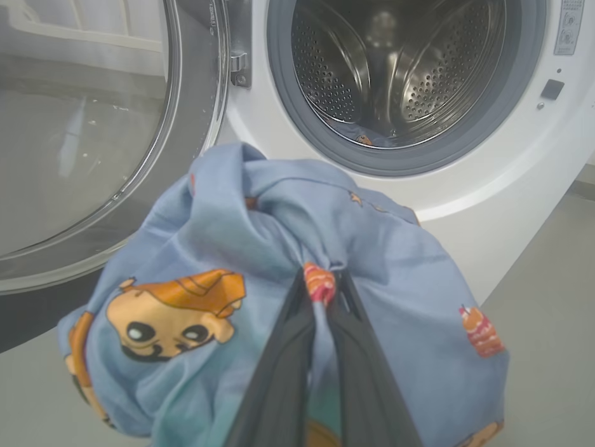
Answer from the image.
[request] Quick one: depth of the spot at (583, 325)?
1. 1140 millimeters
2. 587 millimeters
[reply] 2. 587 millimeters
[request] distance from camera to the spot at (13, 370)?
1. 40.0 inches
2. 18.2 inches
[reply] 2. 18.2 inches
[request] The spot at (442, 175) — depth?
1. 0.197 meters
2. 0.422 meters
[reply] 2. 0.422 meters
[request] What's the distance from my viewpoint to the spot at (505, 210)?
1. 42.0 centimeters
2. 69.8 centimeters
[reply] 1. 42.0 centimeters
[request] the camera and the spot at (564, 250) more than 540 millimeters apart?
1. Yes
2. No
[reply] 1. Yes
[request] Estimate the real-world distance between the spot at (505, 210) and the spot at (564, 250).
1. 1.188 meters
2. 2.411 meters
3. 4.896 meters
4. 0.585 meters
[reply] 4. 0.585 meters
